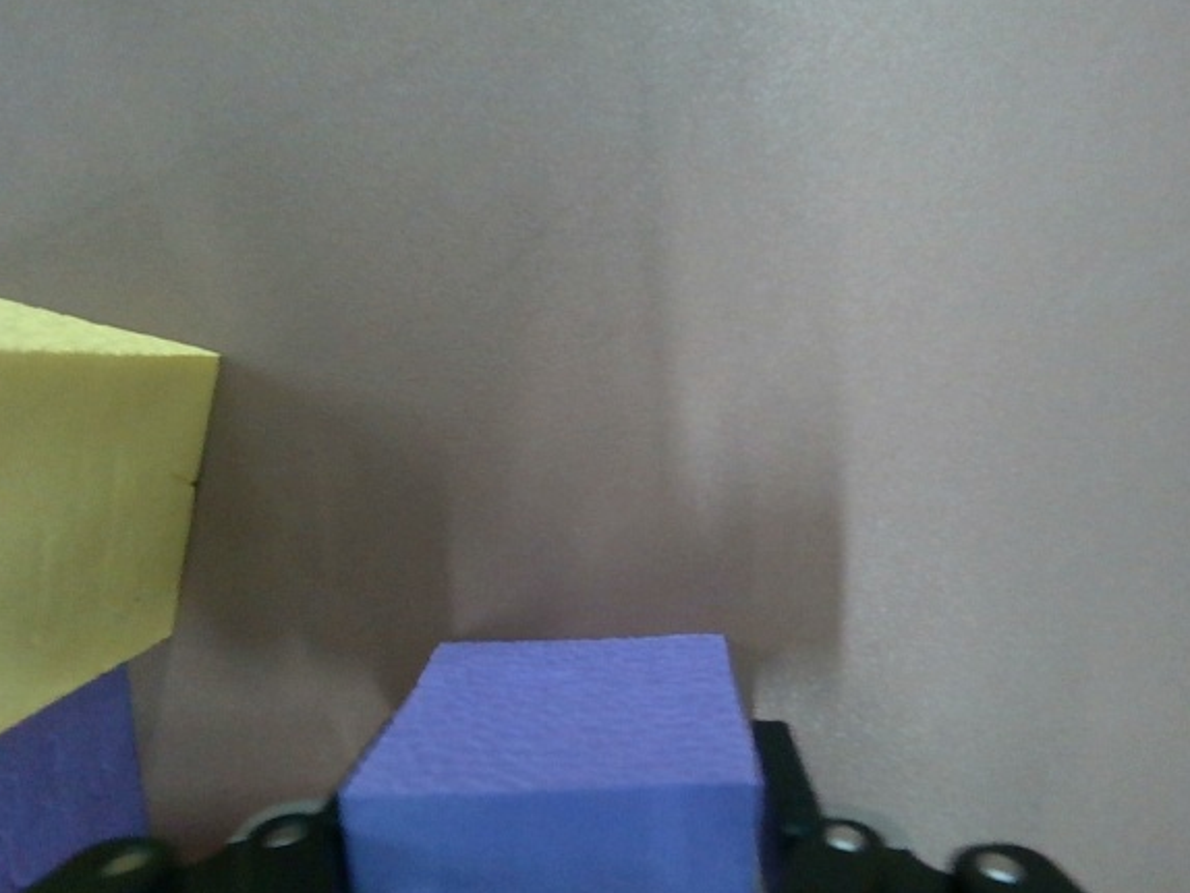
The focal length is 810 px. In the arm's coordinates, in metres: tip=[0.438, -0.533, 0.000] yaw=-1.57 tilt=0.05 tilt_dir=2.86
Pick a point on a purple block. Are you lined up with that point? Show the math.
Purple block: pixel (57, 782)
Going straight down, the gripper lands at: (586, 784)
Error right in the picture ≈ -0.098 m
Error up in the picture ≈ 0.010 m
Picture right, in the arm's axes = (cos(yaw), sin(yaw)) = (cos(-1.57), sin(-1.57)) = (0.001, -1.000)
Picture up, in the arm's axes = (-sin(yaw), cos(yaw)) = (1.000, 0.001)
Move = error right * picture right + error up * picture up = -0.098 * (0.001, -1.000) + 0.010 * (1.000, 0.001) = (0.010, 0.098) m
Target = tip + move = (0.438, -0.533) + (0.010, 0.098) = (0.448, -0.435) m
Distance to move = sqrt(0.010^2 + 0.098^2) = 0.099 m
Lined up (within 0.02 m)? 0.099 >= 0.02, so no
